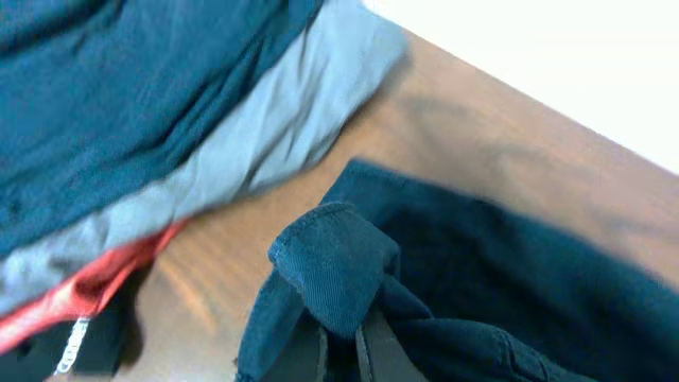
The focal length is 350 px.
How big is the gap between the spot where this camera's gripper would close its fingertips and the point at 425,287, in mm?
174

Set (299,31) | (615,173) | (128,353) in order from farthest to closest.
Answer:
(615,173) → (299,31) → (128,353)

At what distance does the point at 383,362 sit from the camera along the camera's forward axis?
0.204 feet

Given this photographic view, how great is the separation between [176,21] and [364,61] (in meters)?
0.16

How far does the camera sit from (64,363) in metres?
0.20

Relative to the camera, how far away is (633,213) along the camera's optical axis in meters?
0.30

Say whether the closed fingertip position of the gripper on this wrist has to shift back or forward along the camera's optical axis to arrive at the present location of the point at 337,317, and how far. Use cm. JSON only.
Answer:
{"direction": "back", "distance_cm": 1.9}

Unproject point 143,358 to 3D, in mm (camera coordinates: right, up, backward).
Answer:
(-127, -107, -219)

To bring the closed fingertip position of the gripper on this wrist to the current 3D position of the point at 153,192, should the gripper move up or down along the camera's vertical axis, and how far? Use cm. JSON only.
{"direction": "up", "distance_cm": 3.3}

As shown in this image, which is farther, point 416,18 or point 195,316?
point 416,18

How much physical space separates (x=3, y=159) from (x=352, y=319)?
0.27 metres

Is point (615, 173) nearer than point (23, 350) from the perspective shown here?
No

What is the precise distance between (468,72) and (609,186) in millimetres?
168

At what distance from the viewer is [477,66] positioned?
1.177ft

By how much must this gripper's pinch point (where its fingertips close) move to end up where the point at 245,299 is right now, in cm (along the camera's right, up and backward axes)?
(-6.6, -4.2, -14.4)

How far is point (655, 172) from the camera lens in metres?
0.32

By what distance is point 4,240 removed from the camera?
192 millimetres

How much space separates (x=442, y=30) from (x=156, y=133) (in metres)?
0.29

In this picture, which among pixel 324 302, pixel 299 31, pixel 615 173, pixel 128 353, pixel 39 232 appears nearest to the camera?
pixel 324 302

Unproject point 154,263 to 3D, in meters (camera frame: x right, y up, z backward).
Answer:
(-0.134, -0.052, -0.245)

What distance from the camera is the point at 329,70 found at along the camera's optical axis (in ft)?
0.90

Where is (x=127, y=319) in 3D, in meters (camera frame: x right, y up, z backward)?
(-0.141, -0.084, -0.224)

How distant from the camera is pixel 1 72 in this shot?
25.1 centimetres

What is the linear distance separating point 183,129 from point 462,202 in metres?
0.22

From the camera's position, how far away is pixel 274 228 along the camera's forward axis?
264 mm

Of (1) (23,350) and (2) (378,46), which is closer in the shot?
(1) (23,350)
